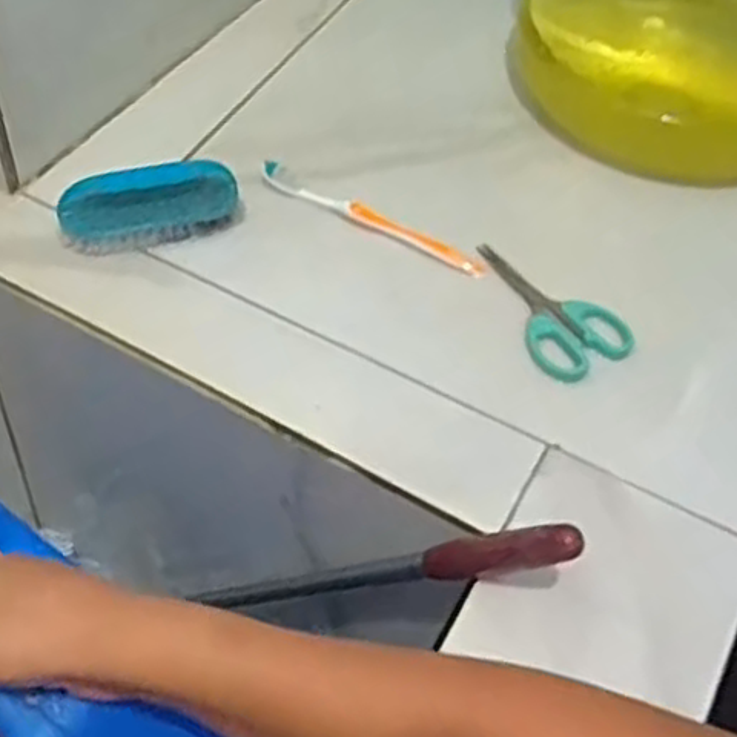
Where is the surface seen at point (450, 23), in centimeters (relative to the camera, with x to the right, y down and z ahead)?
(6.4, -27.8, 80.6)

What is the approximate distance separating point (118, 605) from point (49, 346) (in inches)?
16.81

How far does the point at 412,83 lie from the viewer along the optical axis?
2.560 ft

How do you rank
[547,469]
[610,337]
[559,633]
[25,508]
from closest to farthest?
[559,633] → [547,469] → [610,337] → [25,508]

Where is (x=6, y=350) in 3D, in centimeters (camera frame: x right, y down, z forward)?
(-27.6, -1.4, 72.6)

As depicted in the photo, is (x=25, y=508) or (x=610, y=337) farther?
(x=25, y=508)

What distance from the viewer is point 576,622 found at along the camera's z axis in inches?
20.89

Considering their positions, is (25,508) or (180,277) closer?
(180,277)

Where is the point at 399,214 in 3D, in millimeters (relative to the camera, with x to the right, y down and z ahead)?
(22, -116, 747)

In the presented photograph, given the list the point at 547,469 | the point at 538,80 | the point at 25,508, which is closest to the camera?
the point at 547,469

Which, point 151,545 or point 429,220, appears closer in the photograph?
point 429,220

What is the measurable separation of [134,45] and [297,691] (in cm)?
53.8

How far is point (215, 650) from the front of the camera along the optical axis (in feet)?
1.110

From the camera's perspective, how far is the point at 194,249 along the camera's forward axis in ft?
2.215

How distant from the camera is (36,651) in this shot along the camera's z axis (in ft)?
1.109

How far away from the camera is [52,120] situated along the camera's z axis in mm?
675

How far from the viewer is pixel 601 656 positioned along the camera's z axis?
1.713 feet

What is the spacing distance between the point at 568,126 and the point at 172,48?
30.7 cm

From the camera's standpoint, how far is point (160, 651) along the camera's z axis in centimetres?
33.9

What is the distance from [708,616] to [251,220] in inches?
15.02

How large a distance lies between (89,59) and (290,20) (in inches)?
8.13

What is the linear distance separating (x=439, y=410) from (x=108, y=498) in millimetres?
382

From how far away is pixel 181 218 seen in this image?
25.92 inches
